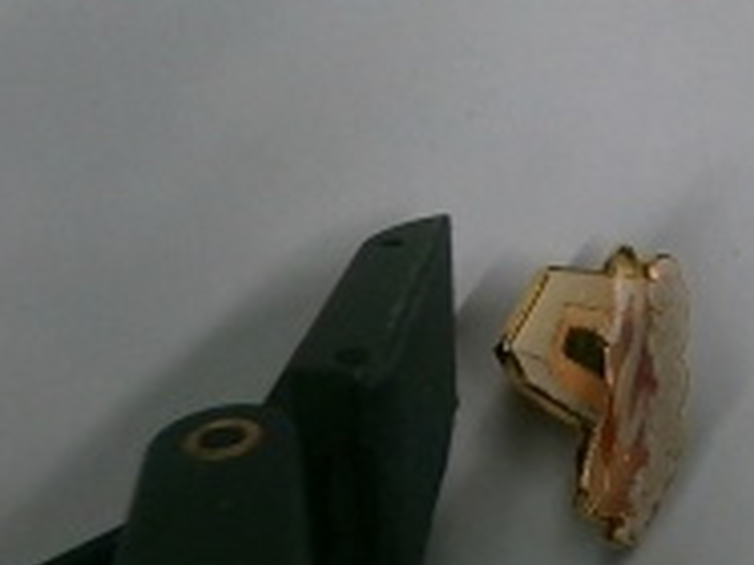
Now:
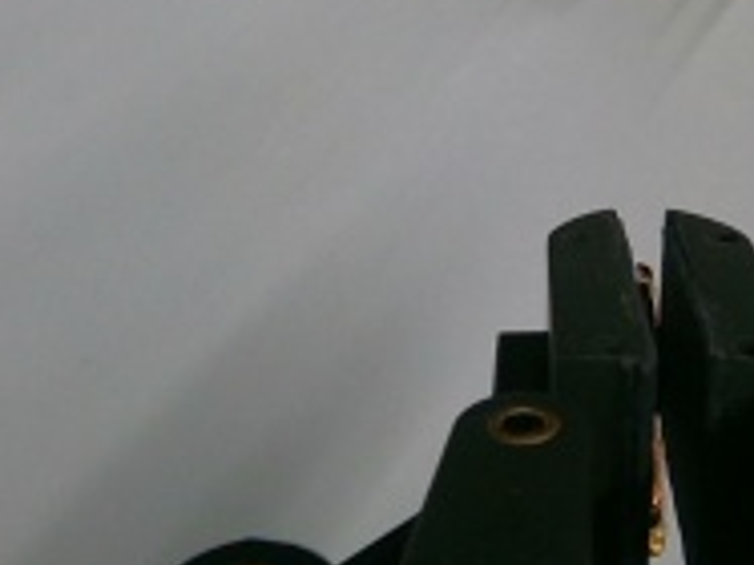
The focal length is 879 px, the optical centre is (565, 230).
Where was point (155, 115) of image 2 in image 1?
out of view
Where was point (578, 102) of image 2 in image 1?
out of view
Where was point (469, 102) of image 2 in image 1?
out of view
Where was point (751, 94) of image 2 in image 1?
out of view
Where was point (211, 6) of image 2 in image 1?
out of view
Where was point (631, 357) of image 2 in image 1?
on the gripper
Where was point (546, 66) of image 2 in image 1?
out of view
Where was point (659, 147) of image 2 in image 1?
out of view
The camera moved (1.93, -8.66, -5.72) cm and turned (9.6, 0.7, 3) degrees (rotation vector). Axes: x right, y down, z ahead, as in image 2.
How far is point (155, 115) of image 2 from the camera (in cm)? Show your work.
Match in image 1: out of view, so can't triangulate
Depth by eye: about 23.0 cm
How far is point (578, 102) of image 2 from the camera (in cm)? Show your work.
Match in image 1: out of view, so can't triangulate
Depth by eye: about 27.1 cm
